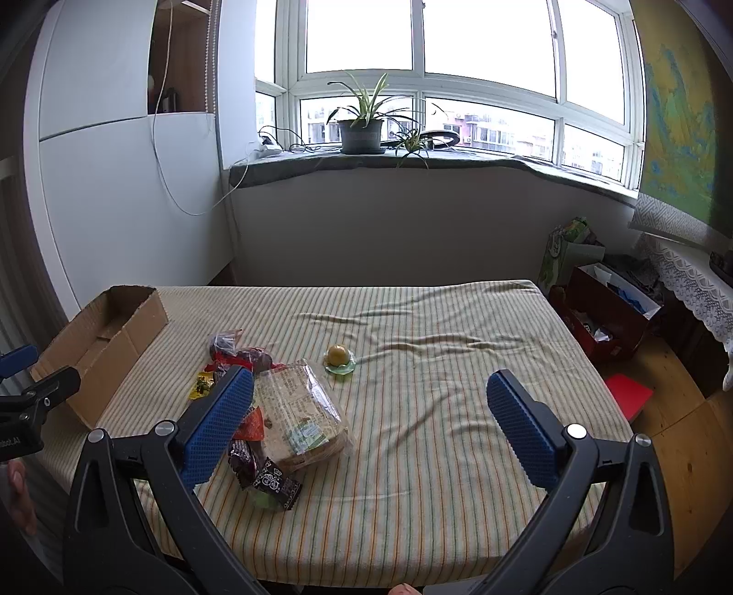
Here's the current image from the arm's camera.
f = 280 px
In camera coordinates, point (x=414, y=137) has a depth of 663 mm.
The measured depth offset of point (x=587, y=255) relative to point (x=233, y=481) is 519 mm.
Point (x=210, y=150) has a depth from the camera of 680 mm.
